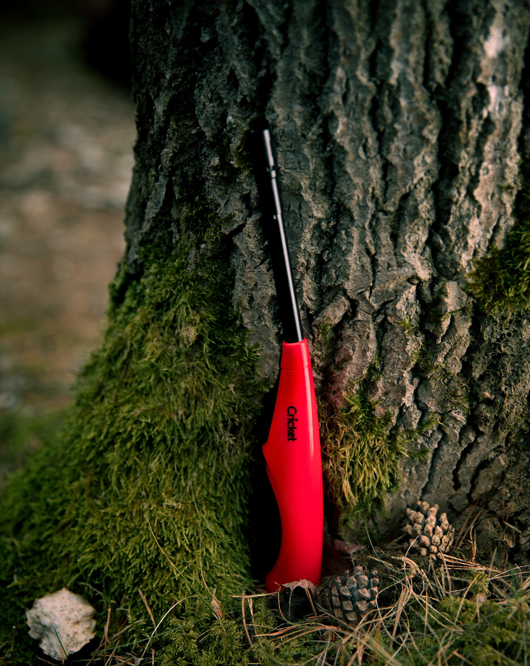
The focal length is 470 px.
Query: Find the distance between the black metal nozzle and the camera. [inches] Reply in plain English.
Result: Looks like 9.7 inches.
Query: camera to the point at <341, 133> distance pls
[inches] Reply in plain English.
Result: I'd say 9.3 inches.
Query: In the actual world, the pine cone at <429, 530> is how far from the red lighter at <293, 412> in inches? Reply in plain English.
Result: It comes to 4.3 inches.
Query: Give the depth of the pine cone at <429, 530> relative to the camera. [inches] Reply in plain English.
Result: Its depth is about 10.8 inches.
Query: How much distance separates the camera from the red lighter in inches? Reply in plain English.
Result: Approximately 10.2 inches.
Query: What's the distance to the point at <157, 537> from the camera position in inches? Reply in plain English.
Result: Maybe 11.2 inches.
